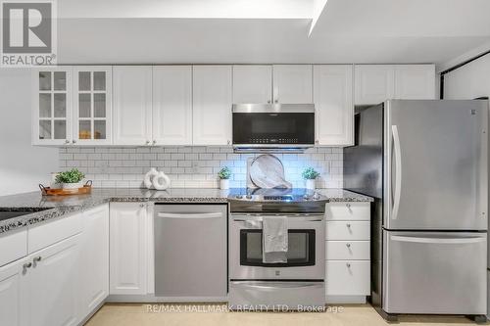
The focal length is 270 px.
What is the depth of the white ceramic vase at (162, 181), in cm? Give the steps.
Edge pixels: (161, 171), (161, 190)
Physical size ≈ 19.0 cm
Size in the image = 190 - 171 = 19 px
Depth = focal length × physical size / size in the image = 270 × 19.0 / 19 = 270.0 cm
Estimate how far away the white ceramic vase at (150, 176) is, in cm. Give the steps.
Edge pixels: (153, 167), (146, 188)
Physical size ≈ 22.6 cm
Size in the image = √((153 - 146)² + (188 - 167)²) = 22 px
Depth = focal length × physical size / size in the image = 270 × 22.6 / 22 = 277.4 cm
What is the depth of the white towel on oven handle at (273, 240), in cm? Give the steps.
Edge pixels: (275, 216), (275, 263)
Physical size ≈ 37.6 cm
Size in the image = 263 - 216 = 47 px
Depth = focal length × physical size / size in the image = 270 × 37.6 / 47 = 216.0 cm
